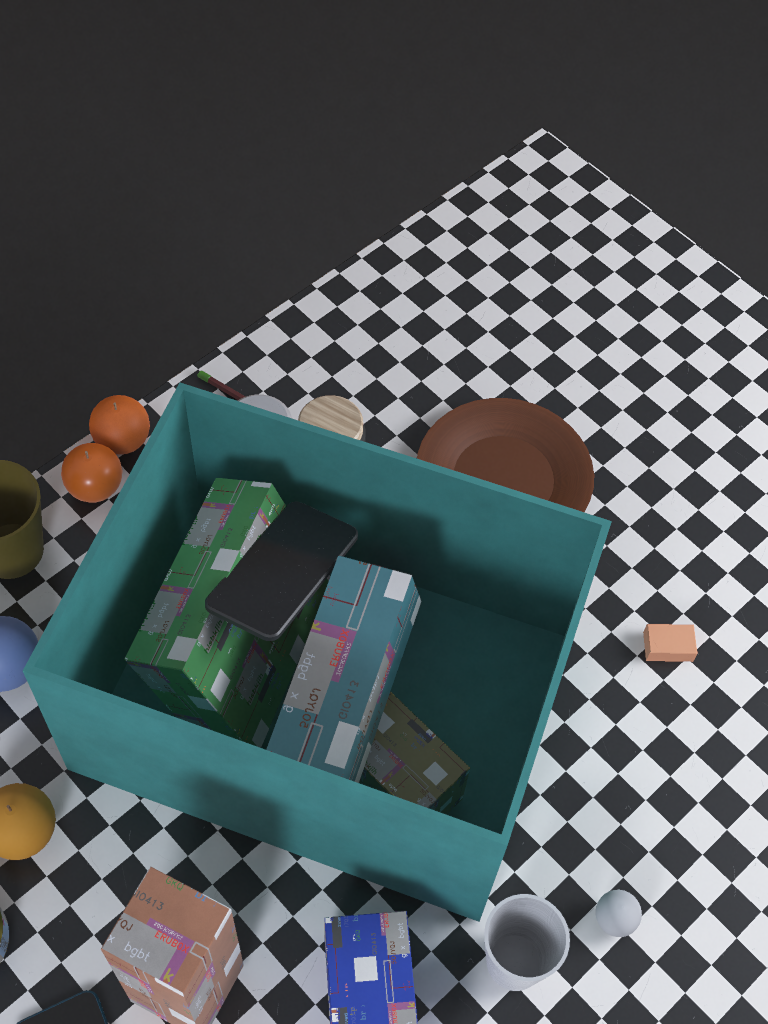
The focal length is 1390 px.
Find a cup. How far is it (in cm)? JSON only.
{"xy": [525, 941], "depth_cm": 121.2}
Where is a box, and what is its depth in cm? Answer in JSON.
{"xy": [174, 951], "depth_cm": 102.0}
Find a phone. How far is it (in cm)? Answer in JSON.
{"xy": [281, 571], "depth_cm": 120.6}
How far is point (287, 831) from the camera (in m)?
1.200
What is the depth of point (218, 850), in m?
1.248
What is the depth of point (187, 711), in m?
1.228
